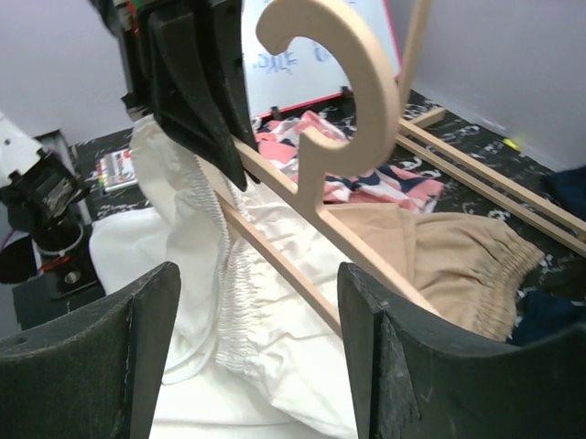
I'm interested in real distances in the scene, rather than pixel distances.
Give an estimate of the distance between the spot at (385, 413) and the spot at (360, 401).

approximately 1.0 inches

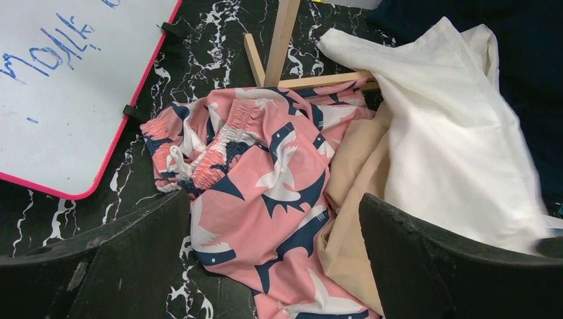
Give an estimate of the distance between the spot at (58, 179) and the spot at (400, 123).

approximately 16.6 inches

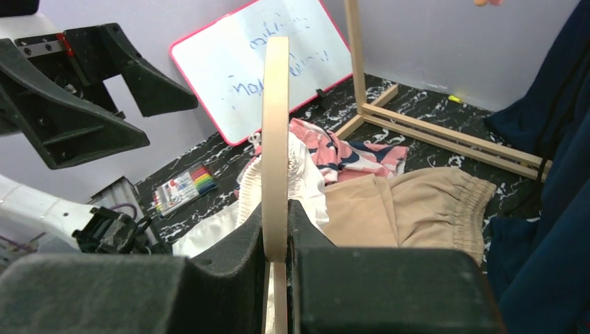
Give an estimate of the distance between the spot at (308, 66) and the spot at (67, 238).

approximately 25.4 inches

